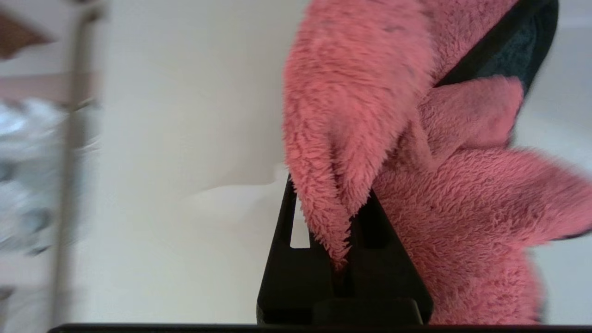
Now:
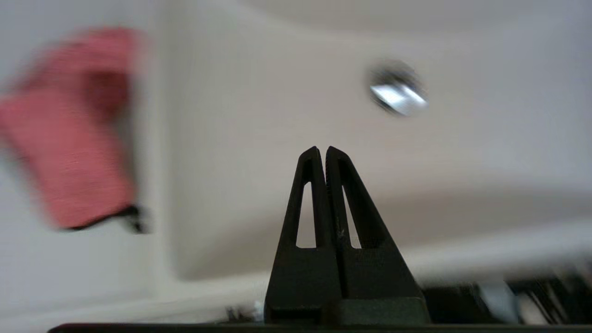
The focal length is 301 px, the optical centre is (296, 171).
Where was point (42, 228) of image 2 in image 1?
out of view
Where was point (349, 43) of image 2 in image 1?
out of view
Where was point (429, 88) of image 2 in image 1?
out of view
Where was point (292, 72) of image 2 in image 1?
out of view
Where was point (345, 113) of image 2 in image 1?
out of view
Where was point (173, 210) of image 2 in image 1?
out of view
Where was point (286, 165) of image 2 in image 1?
out of view
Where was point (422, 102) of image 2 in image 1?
out of view
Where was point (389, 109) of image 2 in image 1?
out of view
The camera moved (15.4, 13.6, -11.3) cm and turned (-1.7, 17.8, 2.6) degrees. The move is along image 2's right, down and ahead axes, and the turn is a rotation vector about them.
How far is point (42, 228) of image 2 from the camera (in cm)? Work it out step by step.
Same point in image 1: out of view, so can't triangulate
Depth ≈ 29.3 cm
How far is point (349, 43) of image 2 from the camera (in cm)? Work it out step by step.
Same point in image 1: out of view, so can't triangulate
Depth ≈ 39.0 cm
